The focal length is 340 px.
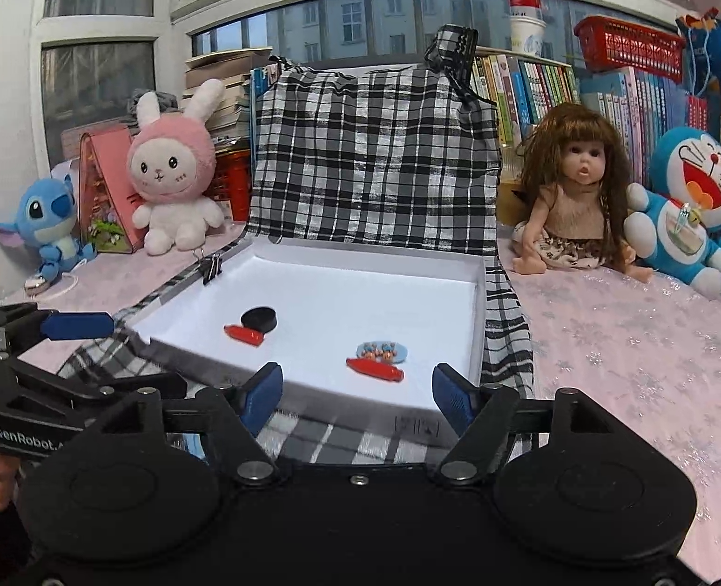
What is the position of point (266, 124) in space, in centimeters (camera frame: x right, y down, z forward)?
(-15.5, -27.6, 50.9)

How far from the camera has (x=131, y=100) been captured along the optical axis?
61.7cm

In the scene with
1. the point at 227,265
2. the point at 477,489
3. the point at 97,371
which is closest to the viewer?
the point at 477,489

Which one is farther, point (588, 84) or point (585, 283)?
point (588, 84)

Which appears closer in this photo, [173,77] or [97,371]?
[97,371]

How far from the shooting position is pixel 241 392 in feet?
0.333

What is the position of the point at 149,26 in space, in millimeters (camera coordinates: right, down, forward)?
(-570, -712, 592)

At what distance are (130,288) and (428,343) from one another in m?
0.405

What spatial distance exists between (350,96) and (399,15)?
0.406 metres

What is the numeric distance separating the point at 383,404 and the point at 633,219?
419 mm

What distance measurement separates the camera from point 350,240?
1.631 ft

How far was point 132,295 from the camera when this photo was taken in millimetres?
394

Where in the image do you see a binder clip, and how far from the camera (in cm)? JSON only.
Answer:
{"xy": [211, 267], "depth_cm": 37.4}

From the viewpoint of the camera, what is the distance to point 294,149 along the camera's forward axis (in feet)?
1.675

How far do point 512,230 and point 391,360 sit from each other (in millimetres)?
345

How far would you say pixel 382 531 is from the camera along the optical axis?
43mm

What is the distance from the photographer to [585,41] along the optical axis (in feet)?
1.322

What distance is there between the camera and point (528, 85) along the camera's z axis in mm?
458

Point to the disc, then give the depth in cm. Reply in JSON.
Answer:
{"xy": [259, 317], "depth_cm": 31.4}
